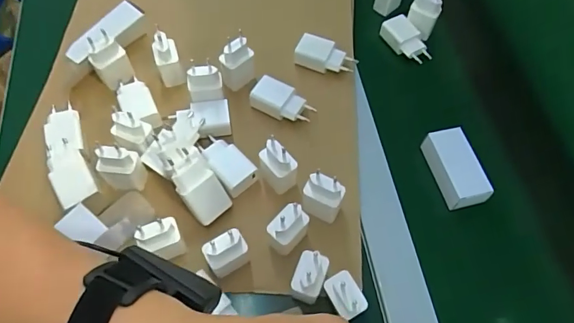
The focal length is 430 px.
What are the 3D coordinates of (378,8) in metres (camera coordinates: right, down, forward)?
(0.138, -0.231, 0.648)

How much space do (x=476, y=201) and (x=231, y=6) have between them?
48.4 cm

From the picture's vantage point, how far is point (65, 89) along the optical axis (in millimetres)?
549

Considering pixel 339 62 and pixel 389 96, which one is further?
pixel 389 96

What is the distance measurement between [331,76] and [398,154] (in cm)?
18.4

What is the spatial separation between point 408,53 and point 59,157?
0.46 m

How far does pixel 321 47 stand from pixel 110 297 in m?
0.41

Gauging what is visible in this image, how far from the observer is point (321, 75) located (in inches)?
22.46

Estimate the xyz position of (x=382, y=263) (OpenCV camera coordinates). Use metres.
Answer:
(0.173, 0.184, 0.783)

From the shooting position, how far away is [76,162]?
0.47 m

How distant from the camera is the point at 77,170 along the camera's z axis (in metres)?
0.46

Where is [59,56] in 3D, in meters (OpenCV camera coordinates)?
(-0.294, -0.137, 0.563)

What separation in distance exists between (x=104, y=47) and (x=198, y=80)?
4.65 inches

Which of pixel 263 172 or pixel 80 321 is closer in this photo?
pixel 80 321

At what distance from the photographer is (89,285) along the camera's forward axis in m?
0.24

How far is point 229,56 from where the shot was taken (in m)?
0.51

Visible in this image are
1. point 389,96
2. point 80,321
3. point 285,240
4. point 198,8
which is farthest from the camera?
point 198,8

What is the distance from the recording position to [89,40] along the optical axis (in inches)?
19.37

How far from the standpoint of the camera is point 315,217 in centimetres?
47.1

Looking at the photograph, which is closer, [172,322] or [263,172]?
[172,322]

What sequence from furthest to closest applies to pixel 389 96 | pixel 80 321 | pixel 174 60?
1. pixel 389 96
2. pixel 174 60
3. pixel 80 321

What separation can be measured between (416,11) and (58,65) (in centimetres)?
48.4

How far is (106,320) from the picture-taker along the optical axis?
227 millimetres
